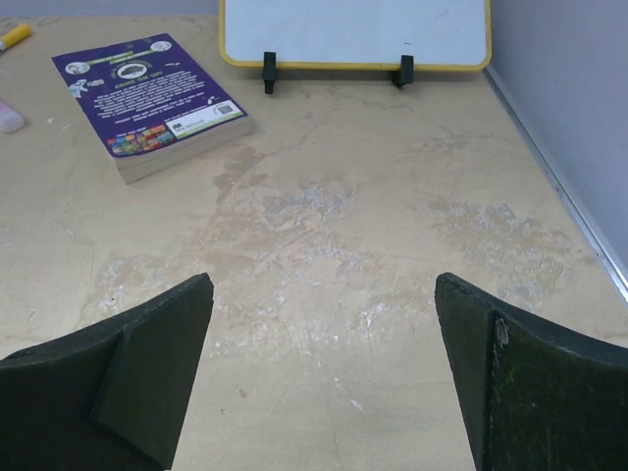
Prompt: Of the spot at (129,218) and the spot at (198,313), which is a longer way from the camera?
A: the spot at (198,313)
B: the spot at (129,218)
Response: B

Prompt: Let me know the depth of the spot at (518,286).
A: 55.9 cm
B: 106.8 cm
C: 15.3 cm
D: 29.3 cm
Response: D

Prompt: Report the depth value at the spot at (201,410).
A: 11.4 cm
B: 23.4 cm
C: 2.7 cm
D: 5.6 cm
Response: B

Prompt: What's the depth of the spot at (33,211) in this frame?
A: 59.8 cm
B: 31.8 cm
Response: B

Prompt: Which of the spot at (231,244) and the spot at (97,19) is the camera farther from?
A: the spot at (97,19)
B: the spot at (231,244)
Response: A

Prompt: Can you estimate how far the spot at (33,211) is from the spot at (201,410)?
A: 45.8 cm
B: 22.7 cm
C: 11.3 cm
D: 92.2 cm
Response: B

